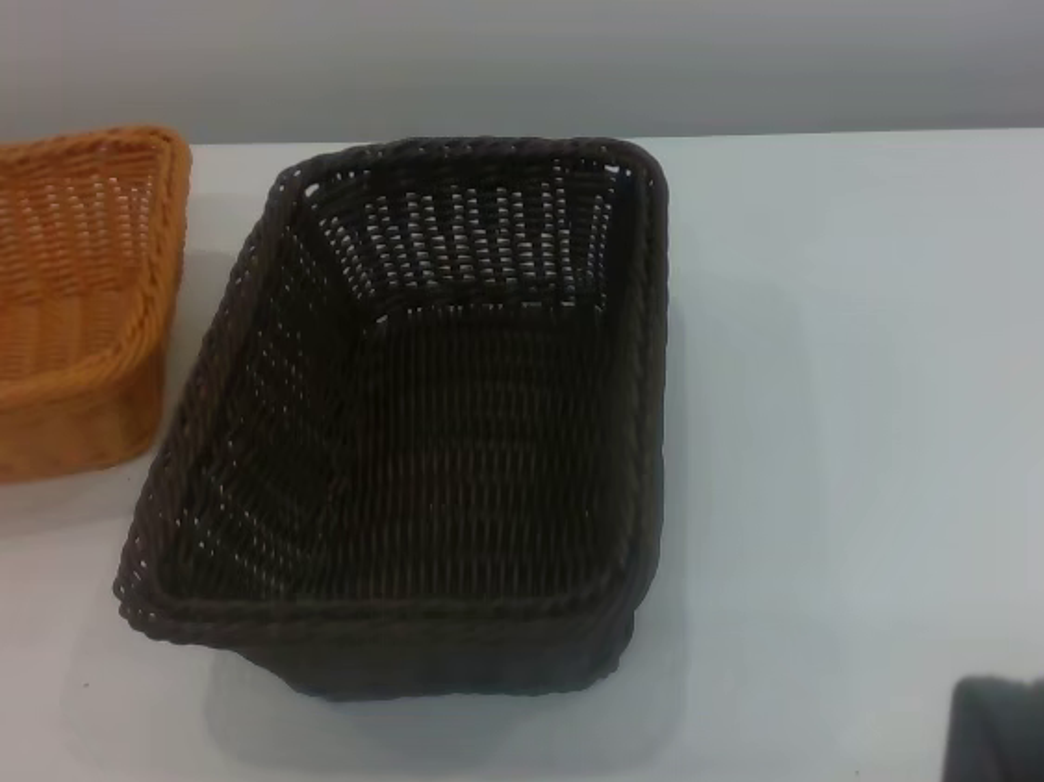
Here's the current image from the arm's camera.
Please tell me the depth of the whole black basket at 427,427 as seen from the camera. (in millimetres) About 547 millimetres
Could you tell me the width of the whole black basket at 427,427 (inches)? About 7.4 inches
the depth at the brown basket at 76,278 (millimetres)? About 613 millimetres
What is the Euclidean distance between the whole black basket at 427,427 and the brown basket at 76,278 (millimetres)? About 223 millimetres
